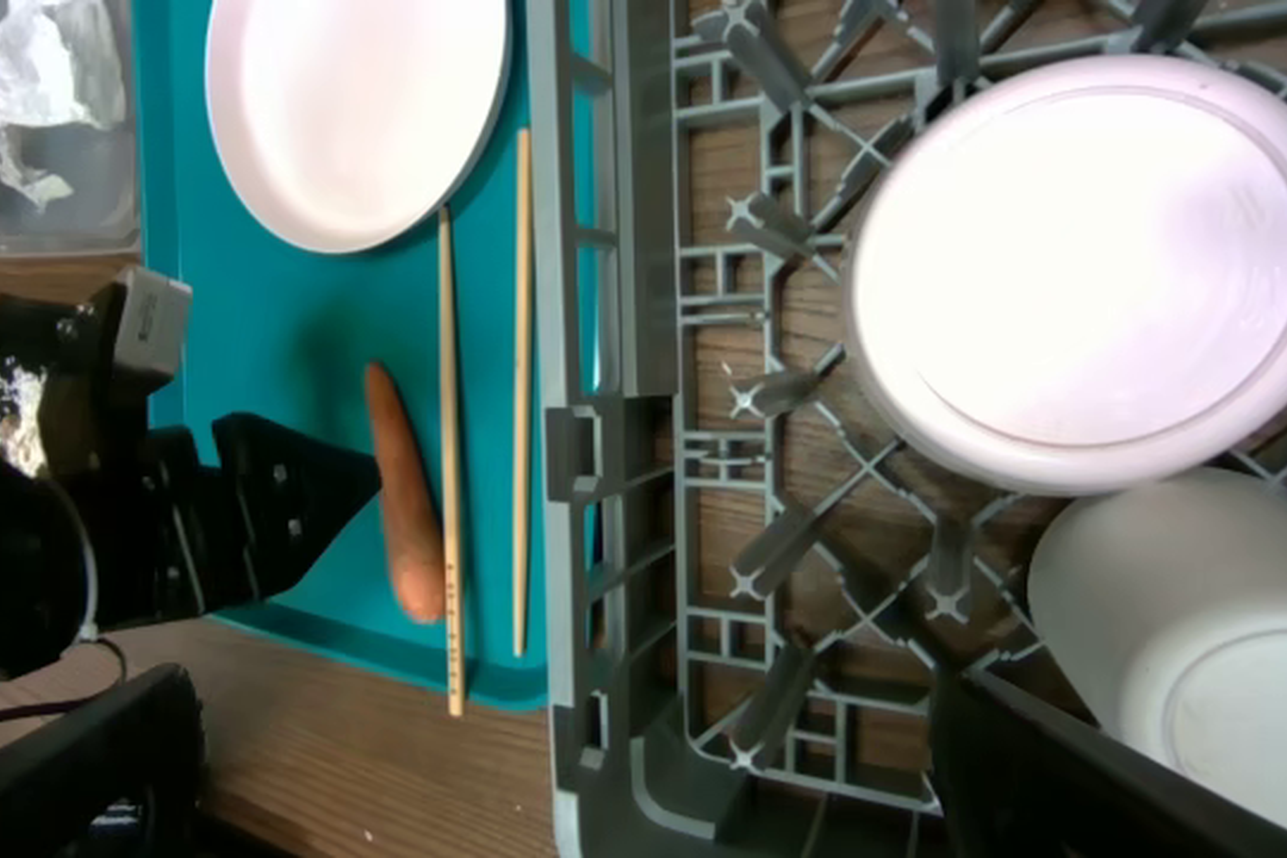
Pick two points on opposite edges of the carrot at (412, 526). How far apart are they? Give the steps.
Real size ≈ 11.7 cm
Edge pixels: (391, 379), (426, 620)
Size in pixels = √((426 − 391)² + (620 − 379)²) = 244 px
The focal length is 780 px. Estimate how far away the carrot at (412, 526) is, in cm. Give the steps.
Distance = focal length × real size / size in pixels = 780 × 11.7 / 244 = 37.4 cm
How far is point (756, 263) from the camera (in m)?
0.295
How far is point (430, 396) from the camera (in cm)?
37.9
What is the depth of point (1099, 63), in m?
0.169
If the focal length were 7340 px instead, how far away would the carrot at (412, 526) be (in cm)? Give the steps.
Distance = focal length × real size / size in pixels = 7340 × 11.7 / 244 = 352.0 cm
